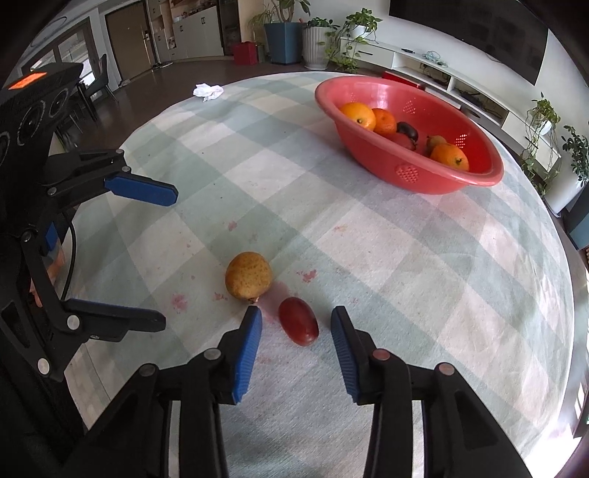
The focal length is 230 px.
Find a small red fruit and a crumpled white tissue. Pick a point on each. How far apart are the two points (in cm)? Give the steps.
Small red fruit: pixel (298, 320), depth ≈ 11.4 cm
Crumpled white tissue: pixel (208, 90), depth ≈ 26.8 cm
Offset in the image plane ≈ 32.7 cm
Depth offset = 26.8 − 11.4 = 15.4 cm
Straight-line distance = √(offset in the image plane² + depth offset²) = √(32.7² + 15.4²) = 36.1 cm
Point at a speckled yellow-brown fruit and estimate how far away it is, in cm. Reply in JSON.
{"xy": [249, 275], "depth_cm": 11.9}
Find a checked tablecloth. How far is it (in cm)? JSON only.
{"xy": [387, 257], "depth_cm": 14.8}
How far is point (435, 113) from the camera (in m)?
0.200
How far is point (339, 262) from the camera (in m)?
0.147
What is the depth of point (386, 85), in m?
0.205
